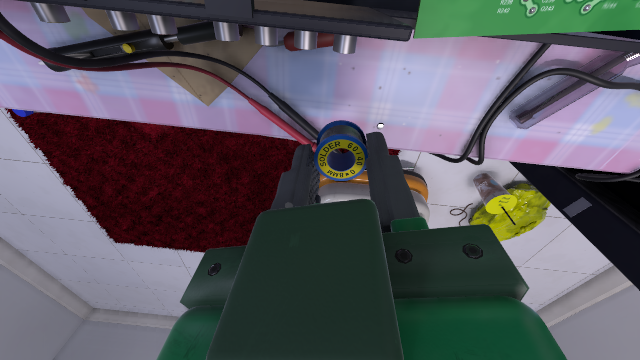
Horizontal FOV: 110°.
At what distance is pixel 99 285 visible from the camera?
1831mm

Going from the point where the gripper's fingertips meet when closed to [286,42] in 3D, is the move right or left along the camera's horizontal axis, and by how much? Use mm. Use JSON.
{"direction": "left", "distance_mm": 40}

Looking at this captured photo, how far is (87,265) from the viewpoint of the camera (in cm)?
163.1

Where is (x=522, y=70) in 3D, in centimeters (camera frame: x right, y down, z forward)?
(16.0, -8.7, 18.0)

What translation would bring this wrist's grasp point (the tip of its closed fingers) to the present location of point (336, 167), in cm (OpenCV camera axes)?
(-0.3, 0.8, 0.3)

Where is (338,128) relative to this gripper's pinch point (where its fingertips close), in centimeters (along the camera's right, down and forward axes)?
(-0.2, -1.8, -0.4)

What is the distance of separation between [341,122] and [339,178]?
0.126 feet

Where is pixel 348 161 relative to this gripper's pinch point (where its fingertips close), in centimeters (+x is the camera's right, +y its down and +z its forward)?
(0.6, 0.3, 0.6)

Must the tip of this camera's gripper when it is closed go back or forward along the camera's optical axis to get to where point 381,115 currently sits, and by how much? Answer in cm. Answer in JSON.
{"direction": "forward", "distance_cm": 5.9}

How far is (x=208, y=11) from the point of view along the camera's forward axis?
0.212ft

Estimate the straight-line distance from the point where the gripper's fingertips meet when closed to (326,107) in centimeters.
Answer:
7.7

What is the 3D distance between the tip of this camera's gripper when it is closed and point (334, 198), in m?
0.596

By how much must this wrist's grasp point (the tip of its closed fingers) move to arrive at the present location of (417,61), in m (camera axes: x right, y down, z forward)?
(0.064, -0.079, 0.028)

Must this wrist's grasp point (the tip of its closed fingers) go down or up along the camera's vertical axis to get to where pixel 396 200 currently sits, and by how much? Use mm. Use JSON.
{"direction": "down", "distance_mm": 25}

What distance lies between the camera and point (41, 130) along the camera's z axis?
2.995 ft

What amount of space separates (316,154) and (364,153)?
0.031m

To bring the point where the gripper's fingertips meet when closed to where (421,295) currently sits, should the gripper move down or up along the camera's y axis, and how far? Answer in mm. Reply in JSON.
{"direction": "down", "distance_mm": 45}

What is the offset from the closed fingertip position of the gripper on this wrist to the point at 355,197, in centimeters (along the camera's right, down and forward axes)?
(10.1, 7.4, 58.8)

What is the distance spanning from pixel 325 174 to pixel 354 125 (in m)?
0.039

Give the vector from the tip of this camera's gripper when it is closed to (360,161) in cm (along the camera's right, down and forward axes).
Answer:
(1.2, 0.4, -0.6)
